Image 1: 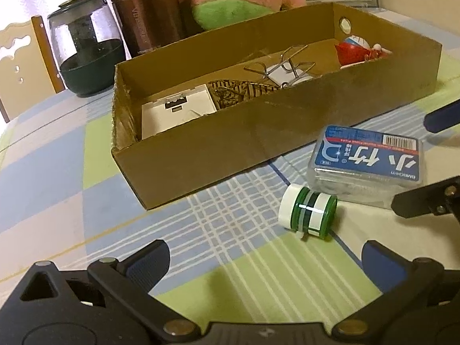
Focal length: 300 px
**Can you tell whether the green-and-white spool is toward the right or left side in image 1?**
right

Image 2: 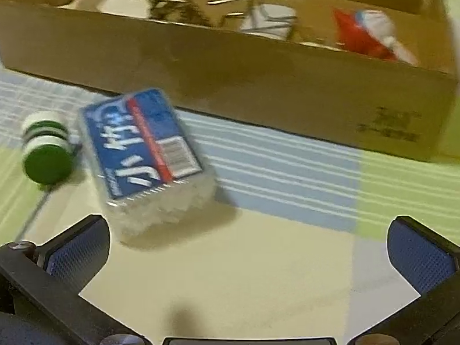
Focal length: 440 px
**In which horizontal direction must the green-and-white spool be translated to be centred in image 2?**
right

